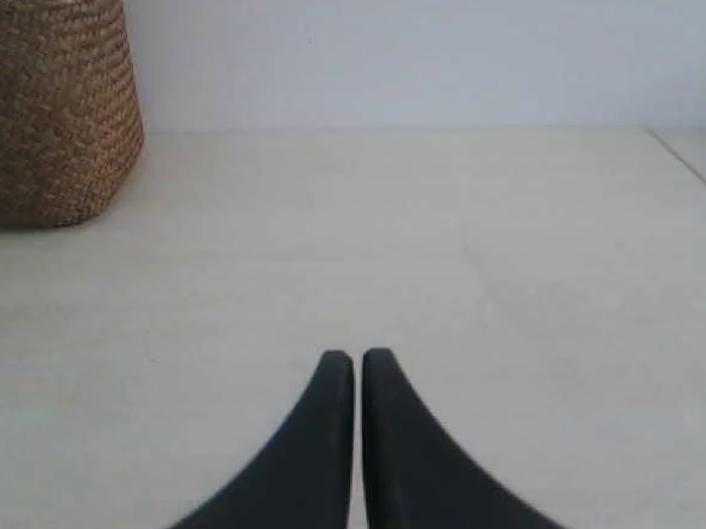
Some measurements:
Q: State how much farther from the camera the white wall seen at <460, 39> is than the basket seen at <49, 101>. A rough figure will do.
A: 17 cm
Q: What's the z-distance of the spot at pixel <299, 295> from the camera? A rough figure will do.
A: 44 cm
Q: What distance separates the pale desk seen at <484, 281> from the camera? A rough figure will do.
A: 45 cm
